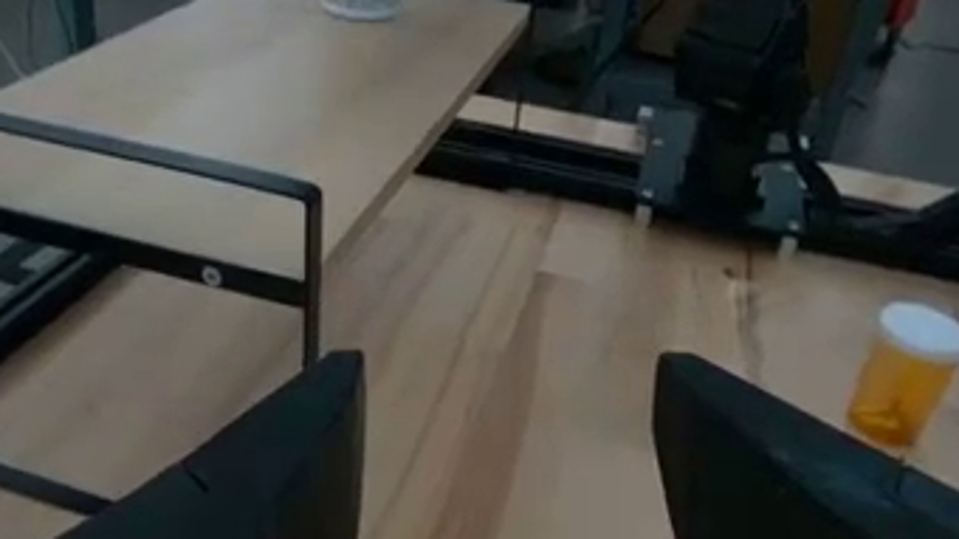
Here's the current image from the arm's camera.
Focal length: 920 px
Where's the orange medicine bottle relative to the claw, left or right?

Right, judging by the image.

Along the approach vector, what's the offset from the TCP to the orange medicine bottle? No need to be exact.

About 33 centimeters.

